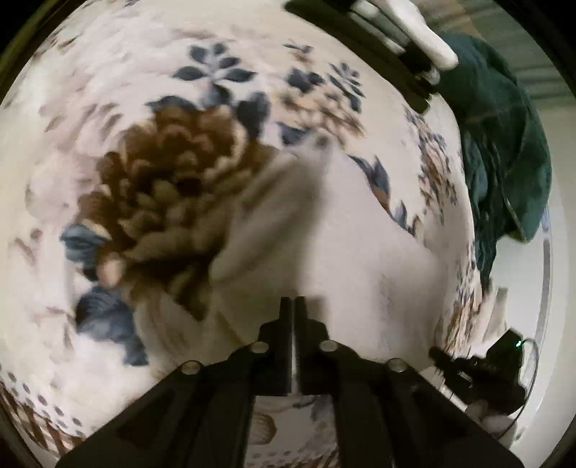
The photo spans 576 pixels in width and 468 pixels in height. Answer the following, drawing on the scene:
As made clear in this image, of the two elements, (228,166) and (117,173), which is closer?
(117,173)

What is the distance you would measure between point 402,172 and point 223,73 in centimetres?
24.2

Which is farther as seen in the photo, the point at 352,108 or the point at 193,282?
the point at 352,108

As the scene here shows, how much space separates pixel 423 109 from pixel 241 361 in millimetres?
461

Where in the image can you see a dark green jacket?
(504,143)

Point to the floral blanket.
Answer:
(90, 90)

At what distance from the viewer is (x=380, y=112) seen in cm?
23.7

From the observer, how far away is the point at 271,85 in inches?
6.29

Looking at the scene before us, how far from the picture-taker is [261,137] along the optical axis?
0.517 feet

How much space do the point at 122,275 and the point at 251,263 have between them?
87 mm

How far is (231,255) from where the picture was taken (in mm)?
140

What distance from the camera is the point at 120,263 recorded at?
0.109 metres

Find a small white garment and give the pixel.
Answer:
[334,234]

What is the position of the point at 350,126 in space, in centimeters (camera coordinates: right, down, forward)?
(6.6, -12.9, 20.9)

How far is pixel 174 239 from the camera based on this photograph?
5.04 inches

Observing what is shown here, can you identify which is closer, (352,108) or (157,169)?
(157,169)

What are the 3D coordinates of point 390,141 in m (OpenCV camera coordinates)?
(0.130, -0.134, 0.244)

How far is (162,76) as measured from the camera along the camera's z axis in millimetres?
110

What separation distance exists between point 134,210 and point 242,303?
9.3cm

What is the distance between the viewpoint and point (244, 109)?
0.490 feet
